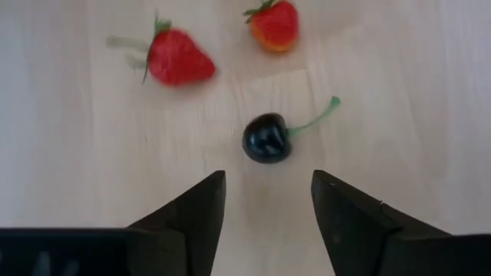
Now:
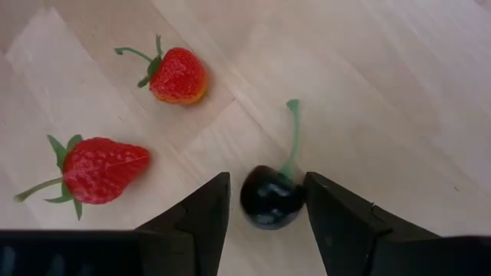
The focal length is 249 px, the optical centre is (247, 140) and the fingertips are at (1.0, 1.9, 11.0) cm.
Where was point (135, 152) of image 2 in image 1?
[208, 62]
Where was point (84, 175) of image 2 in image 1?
[167, 54]
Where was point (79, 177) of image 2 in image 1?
[163, 53]
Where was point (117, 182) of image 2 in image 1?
[183, 74]
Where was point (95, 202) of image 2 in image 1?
[161, 79]
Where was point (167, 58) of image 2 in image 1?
[280, 5]
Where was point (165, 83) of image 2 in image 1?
[265, 23]
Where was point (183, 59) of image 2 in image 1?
[290, 13]
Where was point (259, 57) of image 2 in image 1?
[342, 49]
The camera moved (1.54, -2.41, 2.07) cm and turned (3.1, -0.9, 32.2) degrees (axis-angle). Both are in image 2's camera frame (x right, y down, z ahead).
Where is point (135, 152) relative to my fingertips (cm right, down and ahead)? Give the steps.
Match in image 1: (208, 62)
Lens distortion: small
With the camera's turn undone = (208, 62) rotated by (-3.1, 0.9, -32.2) degrees = (181, 107)
Disparity in x = 181 − 135 = 46 px
Pixels from centre = 181 − 247 = -66 px
Depth = (focal length × move right − pixels from centre × move ahead) / disparity = (249 × 1.54 − (-66) × 2.07) / 46 = (383.46 − (-136.62)) / 46 = 520.08 / 46 = 11.3 cm
Right of the camera = (x − centre x) × depth / focal length = (135 − 247) × 11.3 / 249 = -5.1 cm
Down from the camera = (y − centre y) × depth / focal length = (152 − 140) × 11.3 / 249 = 0.5 cm
From the fingertips = (right, down, depth) − fingertips = (-5.1, 0.5, 11.3) − (1.0, 1.9, 11.0) = (-6.1, -1.4, 0.3) cm
Would closing now pinch that exact spot? no
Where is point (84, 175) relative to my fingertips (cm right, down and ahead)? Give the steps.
Match in image 1: (167, 54)
Lens distortion: small
With the camera's turn undone = (167, 54) rotated by (-3.1, 0.9, -32.2) degrees = (143, 122)
Disparity in x = 143 − 84 = 59 px
Pixels from centre = 143 − 247 = -104 px
Depth = (focal length × move right − pixels from centre × move ahead) / disparity = (249 × 1.54 − (-104) × 2.07) / 59 = (383.46 − (-215.28)) / 59 = 598.74 / 59 = 10.1 cm
Right of the camera = (x − centre x) × depth / focal length = (84 − 247) × 10.1 / 249 = -6.6 cm
Down from the camera = (y − centre y) × depth / focal length = (175 − 140) × 10.1 / 249 = 1.4 cm
From the fingertips = (right, down, depth) − fingertips = (-6.6, 1.4, 10.1) − (1.0, 1.9, 11.0) = (-7.6, -0.5, -0.9) cm
Would closing now pinch that exact spot? no
